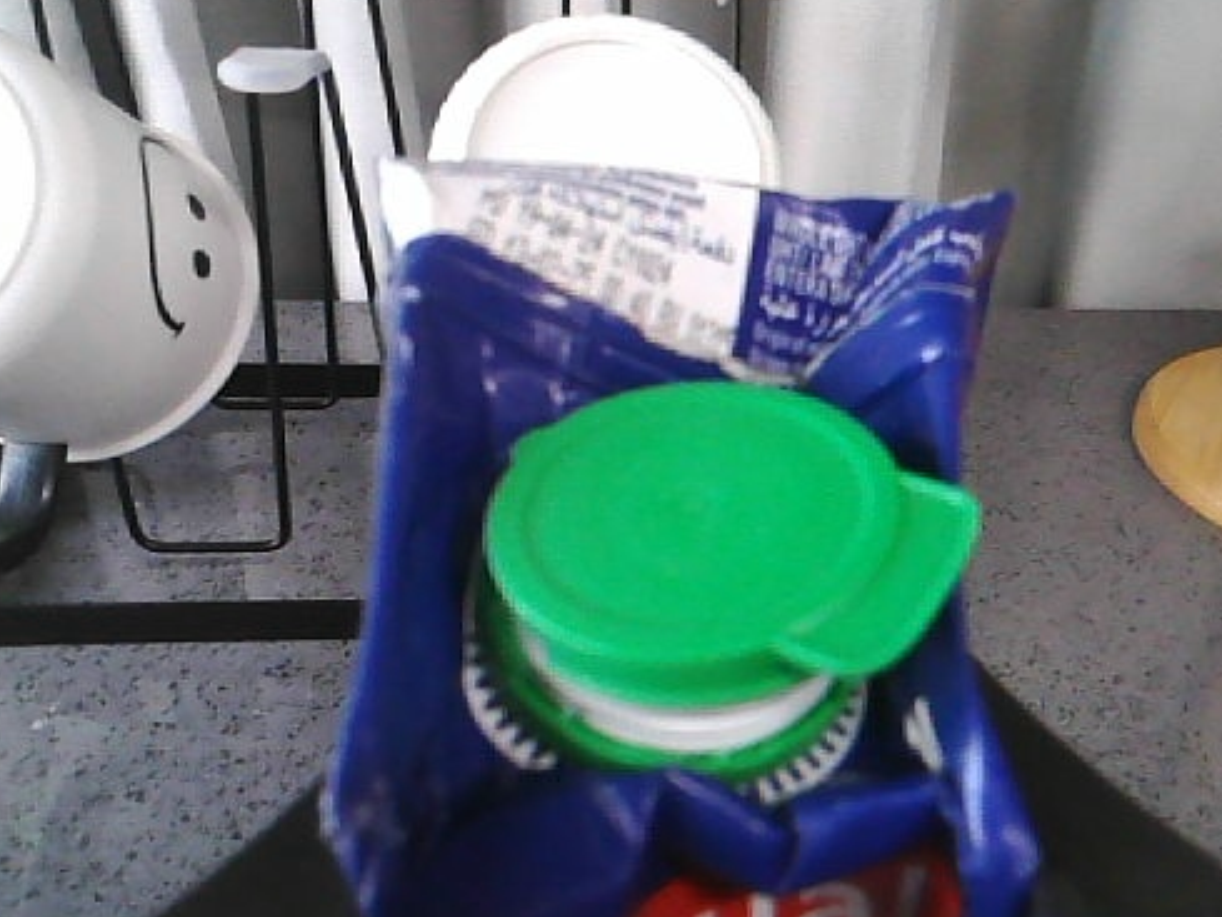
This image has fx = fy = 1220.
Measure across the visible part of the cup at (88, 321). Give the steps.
Actual size ≈ 9.3 cm
Endpoints: (88, 91), (88, 460)
Size in pixels = 460 − 91 = 369 px
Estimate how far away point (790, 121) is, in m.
0.49
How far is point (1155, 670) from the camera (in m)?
0.35
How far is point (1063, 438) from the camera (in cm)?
45.4
